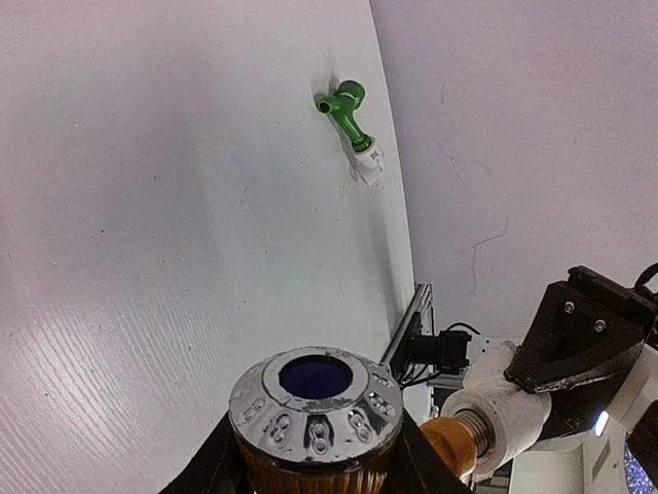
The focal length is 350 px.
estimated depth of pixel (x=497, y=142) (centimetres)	64
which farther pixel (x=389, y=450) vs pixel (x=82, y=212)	pixel (x=82, y=212)
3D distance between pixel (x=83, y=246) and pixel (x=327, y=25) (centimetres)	44
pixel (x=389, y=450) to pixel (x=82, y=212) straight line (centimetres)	20
